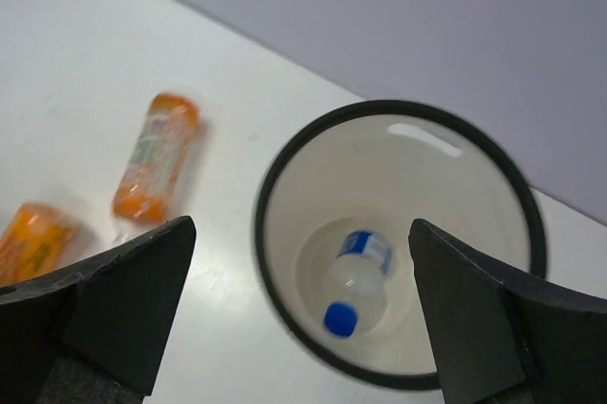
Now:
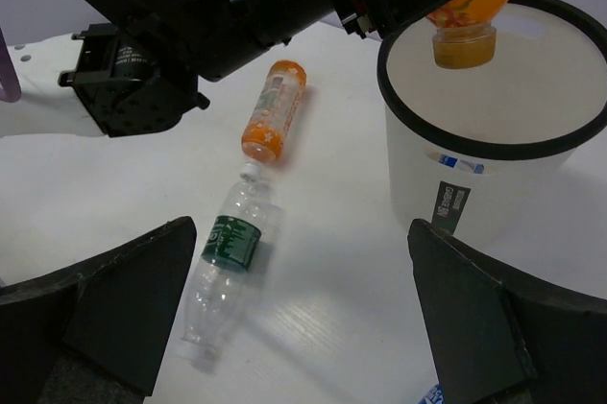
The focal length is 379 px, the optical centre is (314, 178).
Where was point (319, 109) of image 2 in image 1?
[215, 152]
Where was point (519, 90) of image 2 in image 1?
[434, 219]
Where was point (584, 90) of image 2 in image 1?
[503, 258]
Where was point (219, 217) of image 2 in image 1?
hidden
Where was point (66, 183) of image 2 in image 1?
out of view
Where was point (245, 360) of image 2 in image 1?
out of view
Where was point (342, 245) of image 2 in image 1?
[236, 337]
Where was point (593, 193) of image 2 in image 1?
hidden
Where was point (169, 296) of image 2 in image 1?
on the gripper
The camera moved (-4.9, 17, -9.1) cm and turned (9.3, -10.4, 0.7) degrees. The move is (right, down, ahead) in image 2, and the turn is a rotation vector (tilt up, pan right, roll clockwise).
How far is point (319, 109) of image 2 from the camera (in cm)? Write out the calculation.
Match in image 1: (215, 152)
Lens distortion: small
Corrected for the turn = (215, 152) rotated by (-9.3, 10.4, -0.7) degrees = (286, 214)
Shift in y = 214 - 109 = 105 px
Pixels from centre = 214 - 178 = 36 px
Depth = (focal length * move down - pixels from centre * move ahead) / shift = (379 * 17 - 36 * (-9.1)) / 105 = (6443 - (-327.6)) / 105 = 6770.6 / 105 = 64.5 cm
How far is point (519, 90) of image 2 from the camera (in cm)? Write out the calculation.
Match in image 1: (434, 219)
Lens distortion: small
Corrected for the turn = (434, 219) rotated by (-9.3, 10.4, -0.7) degrees = (522, 287)
Shift in y = 287 - 90 = 197 px
Pixels from centre = 287 - 178 = 109 px
Depth = (focal length * move down - pixels from centre * move ahead) / shift = (379 * 17 - 109 * (-9.1)) / 197 = (6443 - (-991.9)) / 197 = 7434.9 / 197 = 37.7 cm
